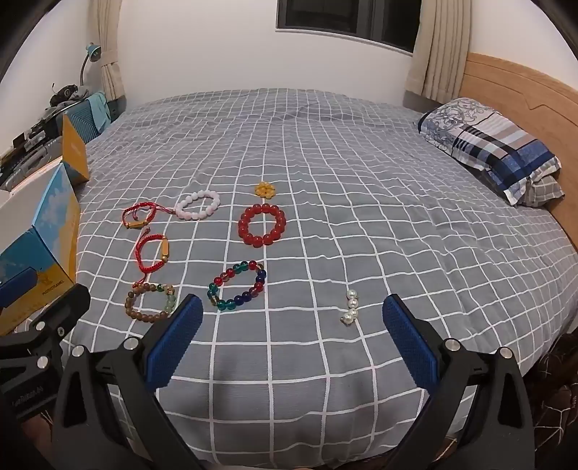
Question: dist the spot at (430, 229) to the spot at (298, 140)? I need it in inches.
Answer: Roughly 18.2 inches

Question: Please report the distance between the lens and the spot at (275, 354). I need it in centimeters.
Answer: Roughly 17.4 centimeters

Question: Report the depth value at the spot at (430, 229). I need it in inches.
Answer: Roughly 13.1 inches

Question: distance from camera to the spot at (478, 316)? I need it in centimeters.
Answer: Roughly 20.8 centimeters

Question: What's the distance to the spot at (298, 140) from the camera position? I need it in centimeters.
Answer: Roughly 62.8 centimeters

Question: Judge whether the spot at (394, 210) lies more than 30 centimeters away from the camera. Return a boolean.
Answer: True

